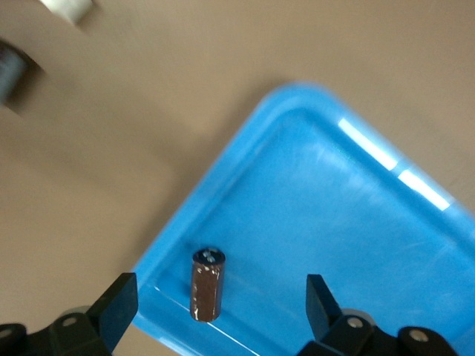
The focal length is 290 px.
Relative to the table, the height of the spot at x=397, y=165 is 2.8cm.
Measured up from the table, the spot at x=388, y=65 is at 0.0cm.
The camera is 24.7cm above the table.
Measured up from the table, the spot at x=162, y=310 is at 1.6cm.
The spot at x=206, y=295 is 3.8cm above the table.
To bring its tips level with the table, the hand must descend 10.6cm.
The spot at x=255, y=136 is 3.2cm above the table.
